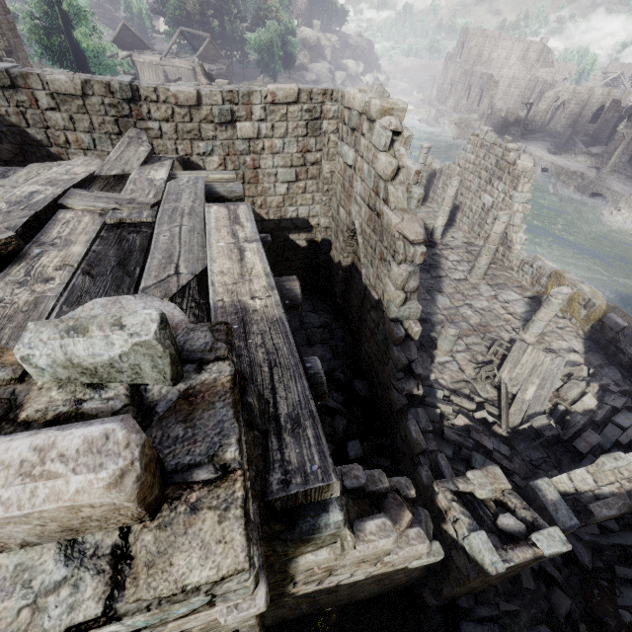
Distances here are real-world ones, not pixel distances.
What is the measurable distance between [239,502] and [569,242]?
34.1 metres

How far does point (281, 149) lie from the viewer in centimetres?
947

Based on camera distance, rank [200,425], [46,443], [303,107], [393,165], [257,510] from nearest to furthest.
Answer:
[46,443], [200,425], [257,510], [393,165], [303,107]

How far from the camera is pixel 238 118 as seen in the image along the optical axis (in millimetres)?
8648

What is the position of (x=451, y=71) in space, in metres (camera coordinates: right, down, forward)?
(28.82, -51.87, 67.06)

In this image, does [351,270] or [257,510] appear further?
[351,270]

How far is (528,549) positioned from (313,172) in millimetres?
10252

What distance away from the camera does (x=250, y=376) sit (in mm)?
2367

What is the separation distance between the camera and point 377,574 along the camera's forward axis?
4312mm

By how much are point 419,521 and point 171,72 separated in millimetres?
55853

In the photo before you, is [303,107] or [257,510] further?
[303,107]

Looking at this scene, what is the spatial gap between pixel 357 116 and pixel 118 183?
569 cm

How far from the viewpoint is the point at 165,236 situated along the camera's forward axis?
420cm

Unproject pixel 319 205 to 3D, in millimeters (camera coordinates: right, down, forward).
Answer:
(120, -3808, 10930)

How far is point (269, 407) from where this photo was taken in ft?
7.09

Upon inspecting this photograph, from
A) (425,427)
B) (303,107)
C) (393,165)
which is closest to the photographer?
(393,165)

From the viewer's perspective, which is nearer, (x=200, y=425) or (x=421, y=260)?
(x=200, y=425)

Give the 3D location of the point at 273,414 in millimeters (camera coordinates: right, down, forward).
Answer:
(-290, 664, 2135)

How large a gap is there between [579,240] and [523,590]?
30.1 metres

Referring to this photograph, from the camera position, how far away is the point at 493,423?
9.00m

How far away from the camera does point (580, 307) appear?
1263 cm

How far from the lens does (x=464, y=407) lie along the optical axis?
30.0 feet

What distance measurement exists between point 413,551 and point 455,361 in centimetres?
823
